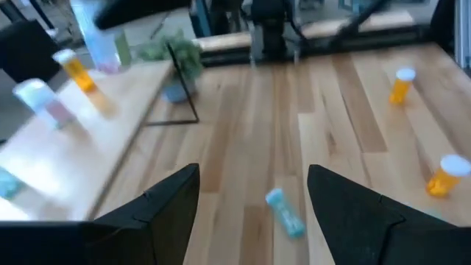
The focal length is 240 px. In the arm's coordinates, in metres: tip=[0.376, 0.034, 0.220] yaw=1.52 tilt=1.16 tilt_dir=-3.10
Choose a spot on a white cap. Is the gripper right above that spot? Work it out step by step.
White cap: pixel (455, 165)
Going straight down, the gripper lands: below the picture
Offset right in the picture ≈ 0.210 m
Offset up in the picture ≈ 0.106 m
Picture right, in the arm's axes = (cos(yaw), sin(yaw)) = (cos(1.52), sin(1.52)) = (0.051, 0.999)
Picture up, in the arm's axes = (-sin(yaw), cos(yaw)) = (-0.999, 0.051)
Move = offset right × picture right + offset up × picture up = 0.210 × (0.051, 0.999) + 0.106 × (-0.999, 0.051) = (-0.095, 0.215) m
New position = tip + move = (0.376, 0.034) + (-0.095, 0.215) = (0.281, 0.249) m
Distance to move = √((-0.095)² + 0.215²) = 0.235 m
Lined up (within 0.02 m)? 0.235 ≥ 0.02, so no
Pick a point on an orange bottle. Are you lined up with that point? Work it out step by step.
Orange bottle: pixel (406, 73)
Going straight down, the gripper lands: below the picture
Offset right in the picture ≈ 0.244 m
Offset up in the picture ≈ 0.290 m
Picture right, in the arm's axes = (cos(yaw), sin(yaw)) = (cos(1.52), sin(1.52)) = (0.051, 0.999)
Picture up, in the arm's axes = (-sin(yaw), cos(yaw)) = (-0.999, 0.051)
Move = offset right × picture right + offset up × picture up = 0.244 × (0.051, 0.999) + 0.290 × (-0.999, 0.051) = (-0.277, 0.259) m
New position = tip + move = (0.376, 0.034) + (-0.277, 0.259) = (0.099, 0.293) m
Distance to move = √((-0.277)² + 0.259²) = 0.379 m
Lined up (within 0.02 m)? 0.379 ≥ 0.02, so no
